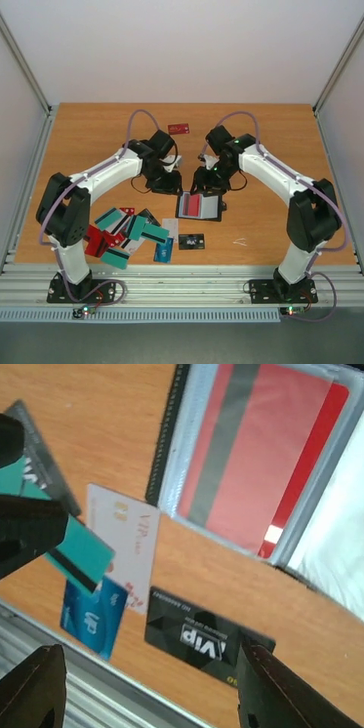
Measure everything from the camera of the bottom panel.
**Question:** So how far away from us is the aluminium rail seen at <132, 727> in this picture?
**Answer:** roughly 335 millimeters

**Question:** Give me the in-plane correction for aiming the gripper at the aluminium rail seen at <132, 727>.
**Answer:** 16 millimeters left, 231 millimeters down

